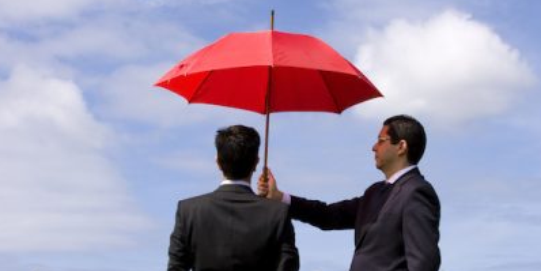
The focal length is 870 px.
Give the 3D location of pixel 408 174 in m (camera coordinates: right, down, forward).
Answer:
(0.88, 0.25, 5.50)

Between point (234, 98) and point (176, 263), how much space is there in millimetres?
2376

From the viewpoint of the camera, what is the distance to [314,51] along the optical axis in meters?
6.93

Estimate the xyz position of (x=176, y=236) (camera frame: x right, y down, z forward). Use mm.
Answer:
(-580, 619, 5416)

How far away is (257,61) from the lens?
656 cm

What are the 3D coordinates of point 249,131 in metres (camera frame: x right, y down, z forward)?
(-0.12, -0.02, 5.23)

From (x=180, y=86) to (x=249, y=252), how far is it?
266 centimetres

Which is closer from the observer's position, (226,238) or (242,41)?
(226,238)

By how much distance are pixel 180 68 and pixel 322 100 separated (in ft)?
4.28

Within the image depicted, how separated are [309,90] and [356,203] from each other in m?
1.53

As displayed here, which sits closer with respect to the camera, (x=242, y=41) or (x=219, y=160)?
(x=219, y=160)

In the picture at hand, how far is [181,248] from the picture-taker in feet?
17.7

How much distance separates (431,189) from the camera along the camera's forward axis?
540cm

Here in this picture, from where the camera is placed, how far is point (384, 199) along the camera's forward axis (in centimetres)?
566

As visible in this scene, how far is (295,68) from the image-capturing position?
739cm

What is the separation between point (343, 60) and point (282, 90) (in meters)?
0.61

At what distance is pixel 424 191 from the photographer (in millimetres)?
5349

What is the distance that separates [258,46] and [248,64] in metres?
0.29

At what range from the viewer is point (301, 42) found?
6.92m

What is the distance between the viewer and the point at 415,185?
538 centimetres
